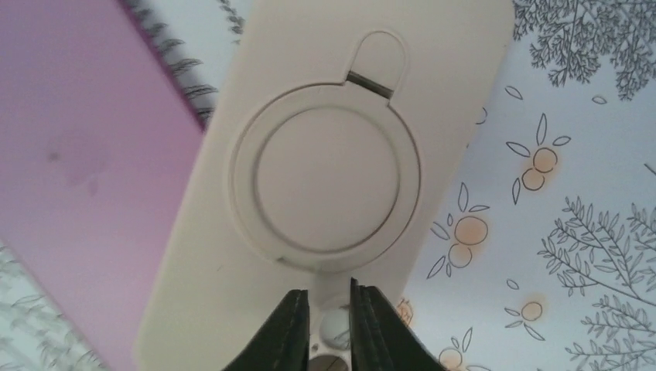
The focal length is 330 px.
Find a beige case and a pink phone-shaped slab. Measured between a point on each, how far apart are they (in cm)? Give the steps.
Beige case: at (358, 84), depth ≈ 9.6 cm
Pink phone-shaped slab: at (101, 131), depth ≈ 10.4 cm
Gap across the image ≈ 8.1 cm
Depth gap = 10.4 − 9.6 = 0.8 cm
Straight-line distance = √(gap across the image² + depth gap²) = √(8.1² + 0.8²) = 8.1 cm
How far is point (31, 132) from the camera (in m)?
0.103
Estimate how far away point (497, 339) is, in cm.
13.0
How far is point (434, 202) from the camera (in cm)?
11.0
